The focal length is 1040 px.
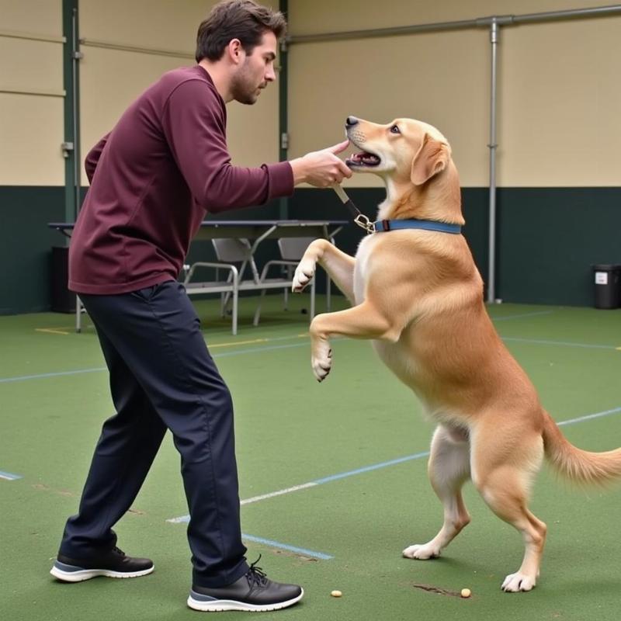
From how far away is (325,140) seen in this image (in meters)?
14.8

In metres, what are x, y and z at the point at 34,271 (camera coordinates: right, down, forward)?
(-3.22, -0.46, 12.07)

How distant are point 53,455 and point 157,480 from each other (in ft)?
2.45

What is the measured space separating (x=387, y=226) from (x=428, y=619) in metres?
1.33

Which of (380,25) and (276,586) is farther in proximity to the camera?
(380,25)

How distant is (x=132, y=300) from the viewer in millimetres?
3158

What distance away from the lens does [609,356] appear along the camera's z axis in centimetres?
853

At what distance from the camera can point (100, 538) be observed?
3.45 m

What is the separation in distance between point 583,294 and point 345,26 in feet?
16.5

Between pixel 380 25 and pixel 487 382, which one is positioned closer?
pixel 487 382

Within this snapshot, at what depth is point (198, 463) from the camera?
3143 millimetres

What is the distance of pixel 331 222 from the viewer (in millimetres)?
11078

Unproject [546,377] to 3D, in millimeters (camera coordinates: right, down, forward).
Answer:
(1724, 490, 7551)

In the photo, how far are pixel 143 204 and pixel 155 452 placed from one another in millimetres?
902

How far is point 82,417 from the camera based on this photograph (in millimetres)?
6098

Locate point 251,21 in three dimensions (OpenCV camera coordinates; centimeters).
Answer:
(-18, -88, 313)

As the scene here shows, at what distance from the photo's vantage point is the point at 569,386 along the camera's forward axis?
23.5 ft

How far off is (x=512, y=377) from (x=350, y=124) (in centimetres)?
110

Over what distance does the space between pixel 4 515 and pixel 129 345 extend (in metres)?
1.35

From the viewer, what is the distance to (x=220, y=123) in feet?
10.1

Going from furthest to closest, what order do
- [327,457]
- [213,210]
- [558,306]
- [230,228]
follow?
[558,306]
[230,228]
[327,457]
[213,210]

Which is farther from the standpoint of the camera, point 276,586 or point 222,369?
point 222,369

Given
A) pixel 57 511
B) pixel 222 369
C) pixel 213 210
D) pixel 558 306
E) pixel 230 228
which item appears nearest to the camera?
pixel 213 210
